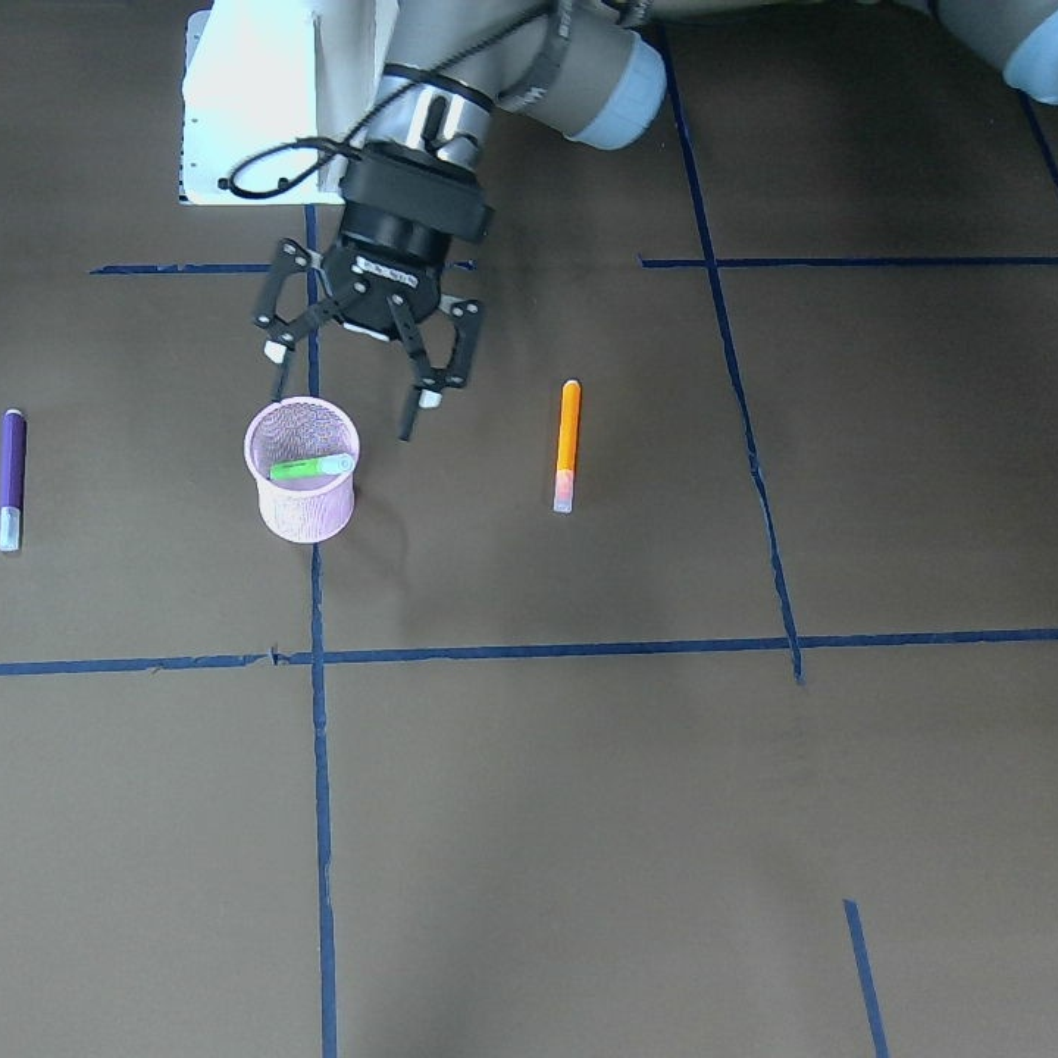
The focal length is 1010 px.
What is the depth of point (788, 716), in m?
0.835
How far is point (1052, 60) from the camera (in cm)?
72.4
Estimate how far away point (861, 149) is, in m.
1.088
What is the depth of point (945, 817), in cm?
80.3
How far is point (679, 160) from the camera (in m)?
1.072
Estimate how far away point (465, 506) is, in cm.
89.1
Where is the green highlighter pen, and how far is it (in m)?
(299, 469), 0.855 m
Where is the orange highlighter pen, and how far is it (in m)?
(566, 459), 0.914 m
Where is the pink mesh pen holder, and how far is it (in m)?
(303, 465), 0.847 m
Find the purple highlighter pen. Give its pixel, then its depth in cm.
(13, 422), 90.0 cm
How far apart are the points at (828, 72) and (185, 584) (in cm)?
91.3
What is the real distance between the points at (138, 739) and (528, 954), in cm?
33.9
